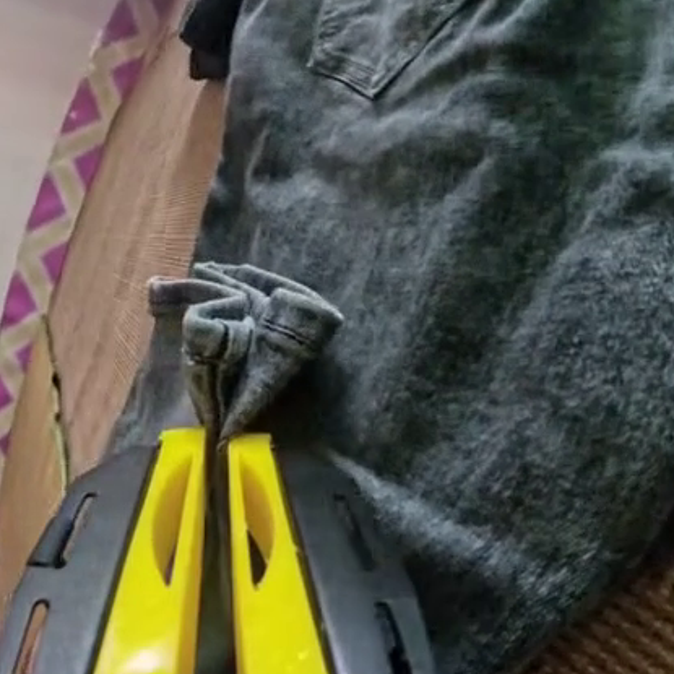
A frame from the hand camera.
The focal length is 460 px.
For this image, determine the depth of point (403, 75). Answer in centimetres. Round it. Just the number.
33

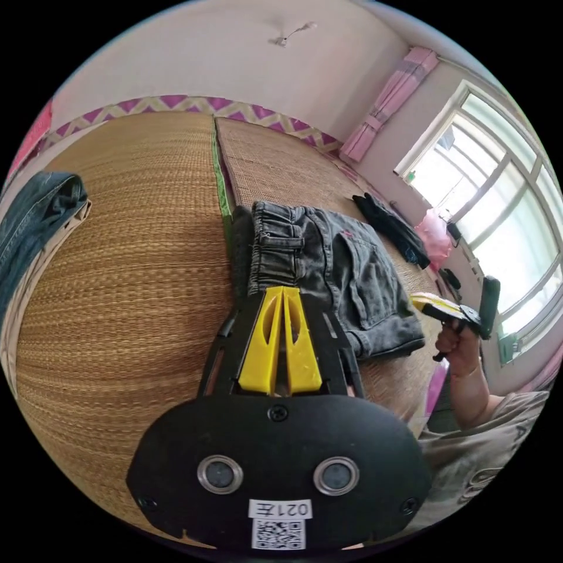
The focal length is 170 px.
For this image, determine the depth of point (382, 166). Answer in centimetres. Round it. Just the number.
197

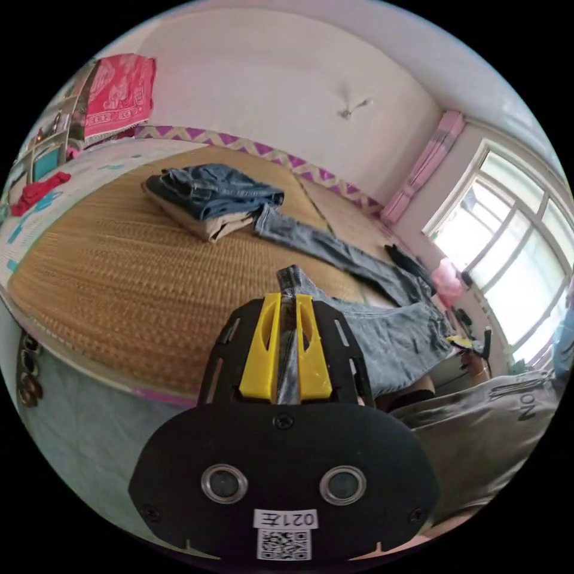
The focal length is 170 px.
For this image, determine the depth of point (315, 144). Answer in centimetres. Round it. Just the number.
211

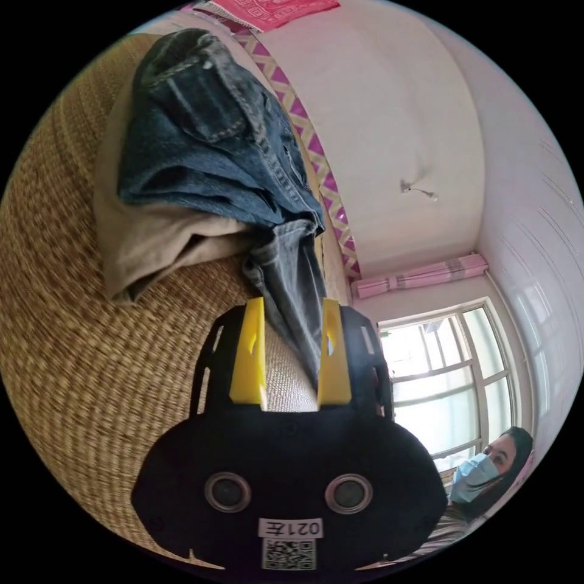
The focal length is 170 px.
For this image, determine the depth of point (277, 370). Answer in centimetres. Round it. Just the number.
34

